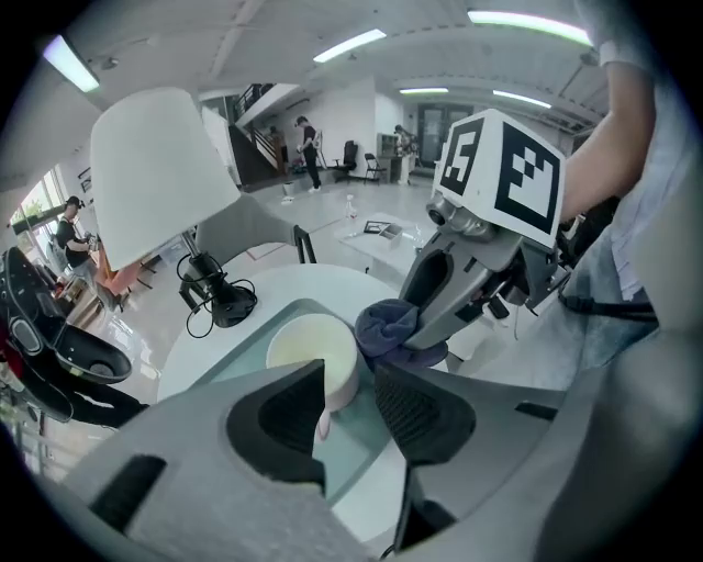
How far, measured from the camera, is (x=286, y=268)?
15.20 inches

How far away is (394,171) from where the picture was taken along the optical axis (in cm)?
389.5

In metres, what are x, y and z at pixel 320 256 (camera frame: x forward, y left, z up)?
(1.663, 0.318, 0.242)

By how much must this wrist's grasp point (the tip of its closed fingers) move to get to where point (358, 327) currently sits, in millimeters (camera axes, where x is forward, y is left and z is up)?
(25, 2, 14)

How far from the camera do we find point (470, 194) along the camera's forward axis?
84 mm

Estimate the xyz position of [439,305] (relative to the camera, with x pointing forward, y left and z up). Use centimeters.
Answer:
(11.9, -6.8, -2.0)

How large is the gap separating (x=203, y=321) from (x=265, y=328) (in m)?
0.159

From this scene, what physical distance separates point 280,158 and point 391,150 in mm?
3260

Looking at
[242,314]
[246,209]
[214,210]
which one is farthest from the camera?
[246,209]

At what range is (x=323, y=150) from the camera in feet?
13.228

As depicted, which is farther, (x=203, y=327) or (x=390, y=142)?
(x=390, y=142)

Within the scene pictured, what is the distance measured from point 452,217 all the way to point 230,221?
2.620 feet

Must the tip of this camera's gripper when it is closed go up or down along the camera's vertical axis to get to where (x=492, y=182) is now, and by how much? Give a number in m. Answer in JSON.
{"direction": "up", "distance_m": 0.104}

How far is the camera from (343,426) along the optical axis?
154 mm

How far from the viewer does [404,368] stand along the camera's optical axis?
0.078 metres

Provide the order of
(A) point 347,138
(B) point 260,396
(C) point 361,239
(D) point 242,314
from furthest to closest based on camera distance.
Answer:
(A) point 347,138
(C) point 361,239
(D) point 242,314
(B) point 260,396

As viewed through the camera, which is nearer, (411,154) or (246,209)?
(246,209)

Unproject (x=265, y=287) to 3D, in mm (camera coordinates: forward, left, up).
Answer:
(340, 189, -15)

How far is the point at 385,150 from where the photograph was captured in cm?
366.9

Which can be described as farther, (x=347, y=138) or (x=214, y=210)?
(x=347, y=138)

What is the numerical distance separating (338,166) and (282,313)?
16.269ft

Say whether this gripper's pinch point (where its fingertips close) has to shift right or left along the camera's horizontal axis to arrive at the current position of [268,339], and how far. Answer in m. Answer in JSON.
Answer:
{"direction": "left", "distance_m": 0.143}

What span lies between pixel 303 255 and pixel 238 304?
19.88 inches

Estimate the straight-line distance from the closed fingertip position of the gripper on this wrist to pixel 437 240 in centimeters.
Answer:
13.1

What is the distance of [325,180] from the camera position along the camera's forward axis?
4.054 meters

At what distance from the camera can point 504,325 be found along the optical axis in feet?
1.586

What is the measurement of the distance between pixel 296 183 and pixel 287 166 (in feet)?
5.424
